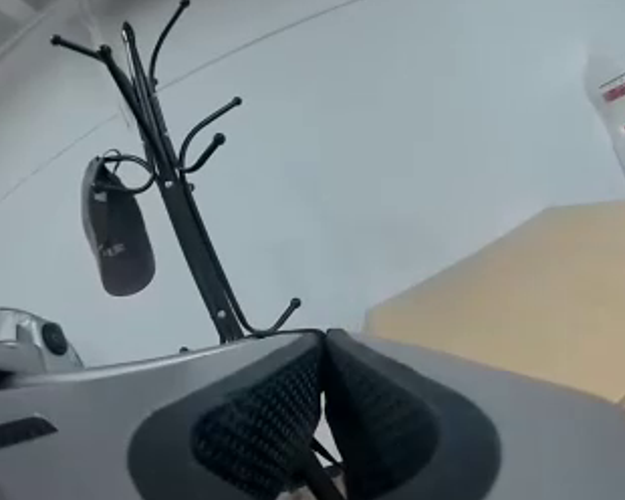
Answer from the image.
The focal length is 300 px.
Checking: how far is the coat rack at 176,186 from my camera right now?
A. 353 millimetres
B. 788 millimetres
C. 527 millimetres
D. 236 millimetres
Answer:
C
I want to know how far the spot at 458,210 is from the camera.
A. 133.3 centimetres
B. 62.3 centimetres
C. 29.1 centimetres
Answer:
A
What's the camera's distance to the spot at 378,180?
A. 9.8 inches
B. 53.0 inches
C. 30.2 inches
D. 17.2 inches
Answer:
B
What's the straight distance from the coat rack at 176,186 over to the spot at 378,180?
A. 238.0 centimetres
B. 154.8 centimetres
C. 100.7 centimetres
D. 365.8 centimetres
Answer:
C
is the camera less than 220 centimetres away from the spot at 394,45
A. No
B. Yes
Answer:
B
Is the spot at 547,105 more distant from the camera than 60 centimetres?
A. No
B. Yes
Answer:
B
